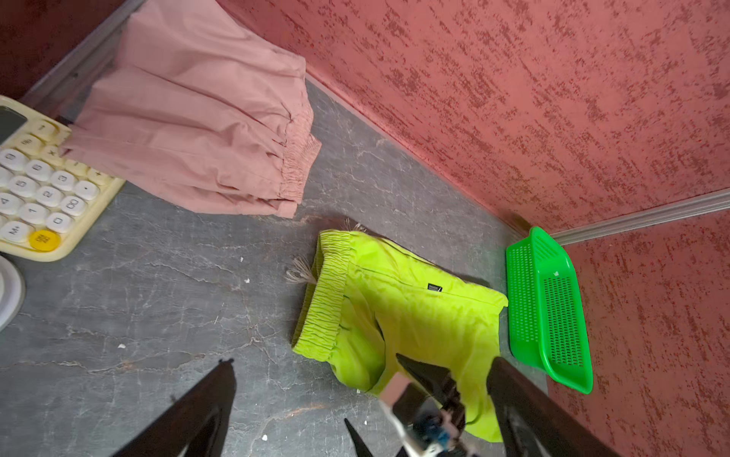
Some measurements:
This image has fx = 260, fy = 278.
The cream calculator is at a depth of 258 mm.
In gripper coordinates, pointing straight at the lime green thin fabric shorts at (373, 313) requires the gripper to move down.
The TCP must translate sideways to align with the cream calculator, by 305 mm to the left.
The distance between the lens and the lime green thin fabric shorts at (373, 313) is 418 mm.
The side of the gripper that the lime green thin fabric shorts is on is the right.
